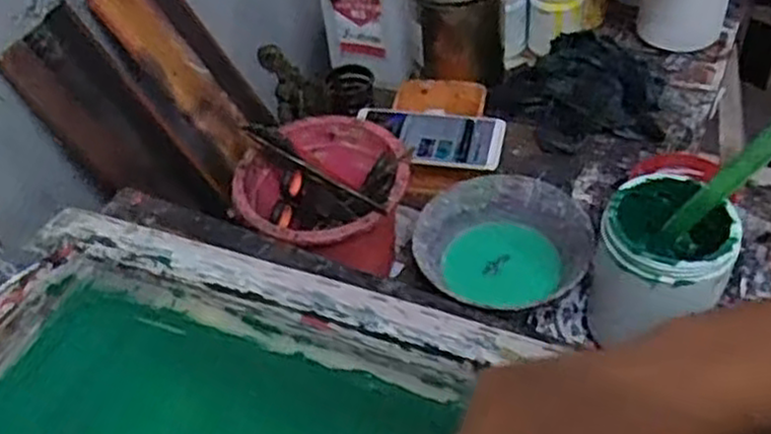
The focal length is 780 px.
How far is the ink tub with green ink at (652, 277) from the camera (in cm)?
63.6
